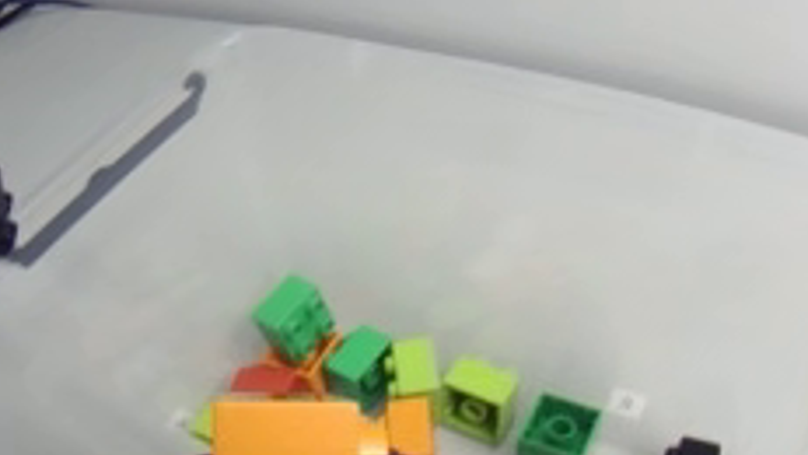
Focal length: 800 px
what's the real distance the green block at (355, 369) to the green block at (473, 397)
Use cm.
5.8 cm
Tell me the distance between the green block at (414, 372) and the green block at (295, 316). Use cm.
6.4 cm
